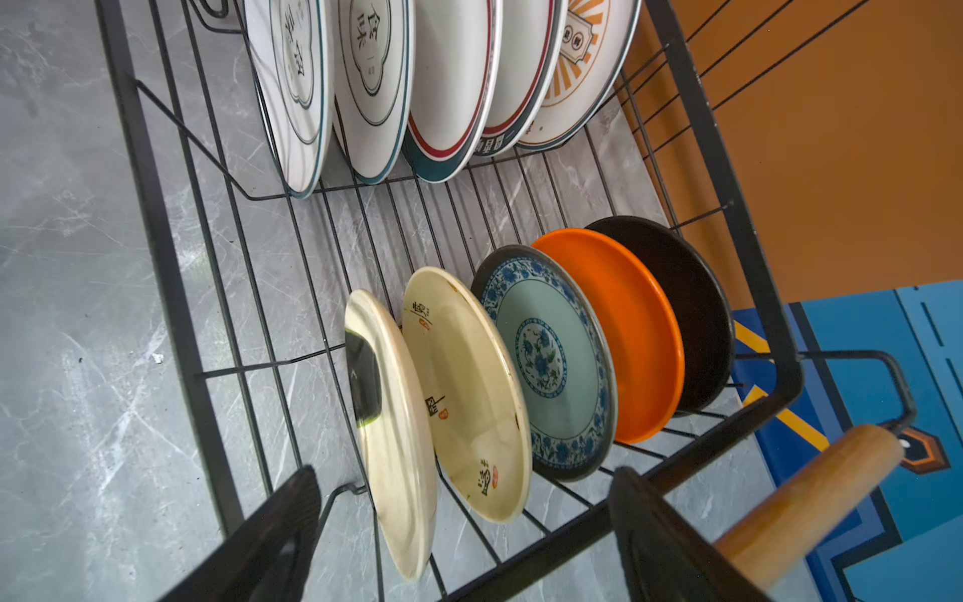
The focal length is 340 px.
Prompt: If the gripper's fingertips can go 30 centimetres, is the black plate at (683, 274) close enough to reach in a straight line?
Response: Yep.

Prompt: In the camera view, which way is the cream plate at (382, 377) from the orange plate at (620, 287): left or right?
Response: left

Prompt: If the robot picked up the cream plate at (382, 377), which way would it have to carry it in the image to reach the black plate at (683, 274), down or up?
Response: up

Prompt: If the camera-carrying gripper advances 2.9 centimetres, do the fingertips stop short of the point even with the cream plate at (382, 377)?
Response: Yep.

